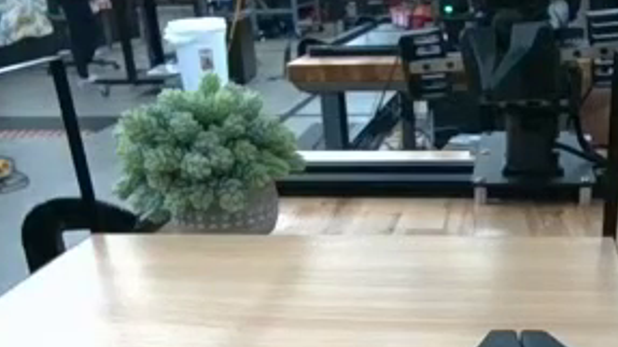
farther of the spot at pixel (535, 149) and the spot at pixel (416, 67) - the spot at pixel (535, 149)
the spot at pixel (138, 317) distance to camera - 44.0 cm
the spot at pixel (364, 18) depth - 232.2 cm
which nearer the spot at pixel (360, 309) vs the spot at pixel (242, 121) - the spot at pixel (360, 309)
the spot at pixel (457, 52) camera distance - 58.3 cm
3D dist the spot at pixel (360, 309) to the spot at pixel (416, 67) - 24.9 cm
